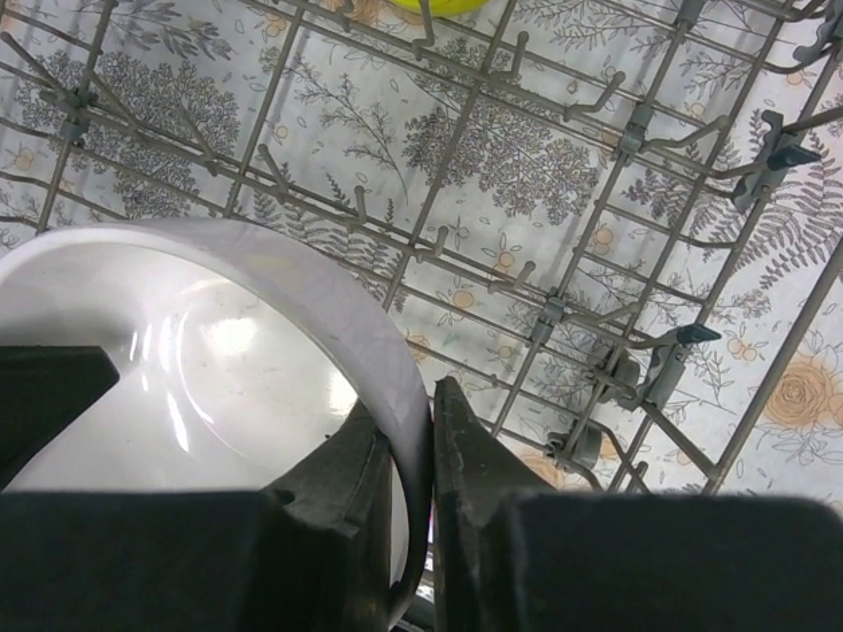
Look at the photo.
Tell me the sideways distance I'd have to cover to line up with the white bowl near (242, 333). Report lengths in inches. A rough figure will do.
left: 2 in
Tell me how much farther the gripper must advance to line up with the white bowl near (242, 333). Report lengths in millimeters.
around 15 mm
